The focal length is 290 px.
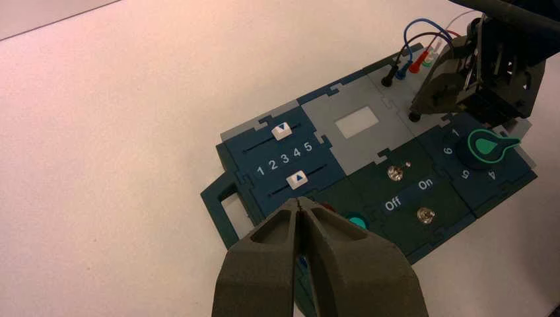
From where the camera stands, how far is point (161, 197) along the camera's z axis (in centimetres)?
37.2

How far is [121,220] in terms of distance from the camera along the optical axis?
359 millimetres

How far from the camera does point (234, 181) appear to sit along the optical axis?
29.9 cm

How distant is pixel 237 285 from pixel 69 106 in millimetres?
455

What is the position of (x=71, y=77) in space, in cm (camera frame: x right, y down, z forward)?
(-30.8, -12.3, 42.1)

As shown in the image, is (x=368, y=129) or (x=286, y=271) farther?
(x=368, y=129)

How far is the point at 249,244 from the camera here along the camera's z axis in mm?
87

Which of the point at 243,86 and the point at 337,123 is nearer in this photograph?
the point at 337,123

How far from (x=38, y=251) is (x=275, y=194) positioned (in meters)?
0.297

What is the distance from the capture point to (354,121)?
33.5cm

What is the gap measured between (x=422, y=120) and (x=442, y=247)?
173mm

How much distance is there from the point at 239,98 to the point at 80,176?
239 mm

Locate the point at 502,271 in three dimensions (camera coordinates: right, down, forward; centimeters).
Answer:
(29.4, 14.7, 37.1)

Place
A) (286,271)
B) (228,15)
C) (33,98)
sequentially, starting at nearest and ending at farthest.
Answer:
1. (286,271)
2. (33,98)
3. (228,15)

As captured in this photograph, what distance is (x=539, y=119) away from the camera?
45.7 centimetres

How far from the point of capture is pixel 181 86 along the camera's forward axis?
0.430 meters

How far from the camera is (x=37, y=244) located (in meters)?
0.342

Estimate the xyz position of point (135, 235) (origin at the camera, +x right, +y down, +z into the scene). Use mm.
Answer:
(-178, 94, 354)

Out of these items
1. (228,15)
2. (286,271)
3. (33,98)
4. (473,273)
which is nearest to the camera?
(286,271)

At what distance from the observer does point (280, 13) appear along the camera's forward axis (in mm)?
494

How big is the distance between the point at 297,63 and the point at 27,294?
46.4 cm

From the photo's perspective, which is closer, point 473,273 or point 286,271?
point 286,271

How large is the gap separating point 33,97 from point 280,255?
49.4 centimetres
